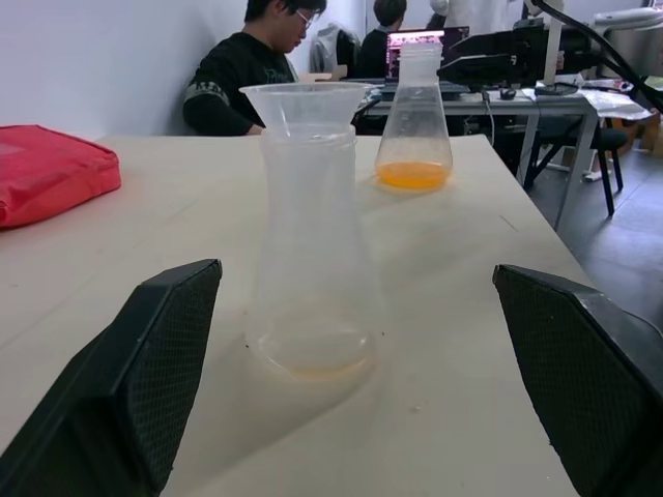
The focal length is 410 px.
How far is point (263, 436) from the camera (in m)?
0.204
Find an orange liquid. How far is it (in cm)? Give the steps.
Pixel: (412, 175)
Edges: (378, 176), (449, 176)
Size in pixels = 449 - 378 = 71 px
Real size ≈ 8.9 cm
Depth = focal length * real size / size in pixels = 410 * 8.9 / 71 = 51.4 cm
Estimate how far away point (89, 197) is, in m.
0.526
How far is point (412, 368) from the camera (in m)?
0.244
